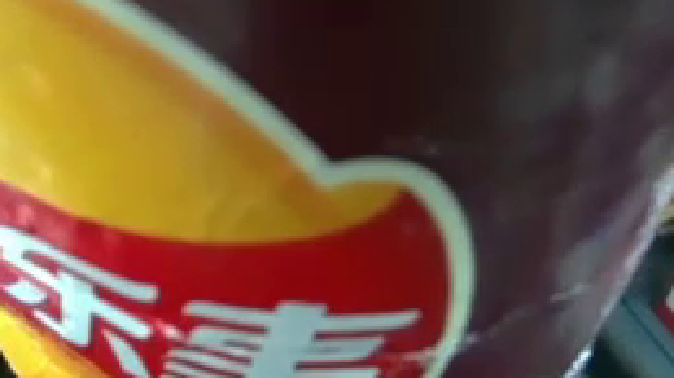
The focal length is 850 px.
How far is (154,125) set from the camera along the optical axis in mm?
39

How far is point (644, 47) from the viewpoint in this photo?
0.136 feet

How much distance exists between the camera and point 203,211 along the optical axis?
0.043 metres

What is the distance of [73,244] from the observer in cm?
4.6

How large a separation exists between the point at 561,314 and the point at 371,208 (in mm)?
19

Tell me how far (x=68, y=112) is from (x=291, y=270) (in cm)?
1.5

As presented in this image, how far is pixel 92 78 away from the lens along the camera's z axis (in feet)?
0.124

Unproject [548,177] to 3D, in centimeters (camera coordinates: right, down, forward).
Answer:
(1.0, -0.1, 4.5)

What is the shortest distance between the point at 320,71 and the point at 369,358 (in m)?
0.022

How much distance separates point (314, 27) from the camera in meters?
0.036

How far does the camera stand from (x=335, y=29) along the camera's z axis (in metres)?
0.036

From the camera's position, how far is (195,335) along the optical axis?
50 millimetres

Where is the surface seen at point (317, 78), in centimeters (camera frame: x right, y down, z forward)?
(-0.1, -0.5, 3.8)

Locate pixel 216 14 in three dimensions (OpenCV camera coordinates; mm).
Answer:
(-5, -7, 35)

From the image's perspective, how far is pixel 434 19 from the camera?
37 mm
